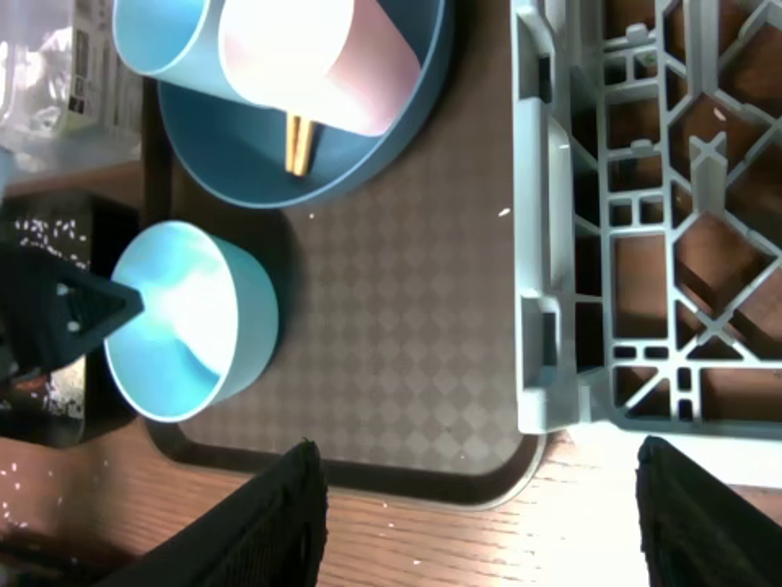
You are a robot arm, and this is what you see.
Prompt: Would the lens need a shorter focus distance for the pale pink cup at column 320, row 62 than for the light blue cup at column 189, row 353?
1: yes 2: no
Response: 1

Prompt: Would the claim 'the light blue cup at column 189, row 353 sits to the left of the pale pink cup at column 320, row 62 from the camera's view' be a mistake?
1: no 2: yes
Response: 1

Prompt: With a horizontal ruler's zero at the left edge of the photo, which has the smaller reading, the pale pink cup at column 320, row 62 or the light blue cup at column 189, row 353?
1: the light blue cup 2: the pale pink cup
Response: 1

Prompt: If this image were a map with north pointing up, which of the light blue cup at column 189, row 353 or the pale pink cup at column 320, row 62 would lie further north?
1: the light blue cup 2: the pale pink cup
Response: 2

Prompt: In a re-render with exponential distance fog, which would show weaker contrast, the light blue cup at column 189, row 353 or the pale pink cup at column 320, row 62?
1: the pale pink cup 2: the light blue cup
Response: 2

